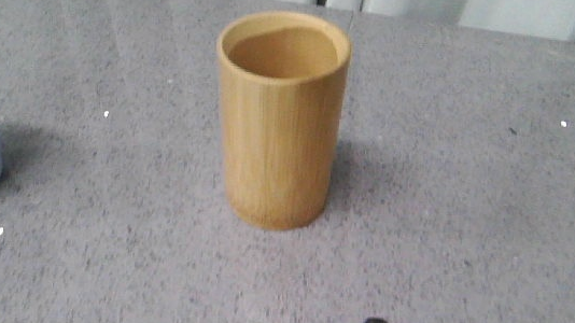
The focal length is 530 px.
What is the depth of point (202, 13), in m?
0.596
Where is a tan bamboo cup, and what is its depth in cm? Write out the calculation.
Location: (284, 61)
Endpoints: (284, 12), (284, 228)
Apparent size = 228 - 12 = 216 px
Actual size ≈ 14.5 cm
Distance from the camera = focal length · actual size / apparent size = 530 · 14.5 / 216 = 35.6 cm
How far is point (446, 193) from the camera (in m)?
0.422
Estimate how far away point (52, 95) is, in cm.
48.1
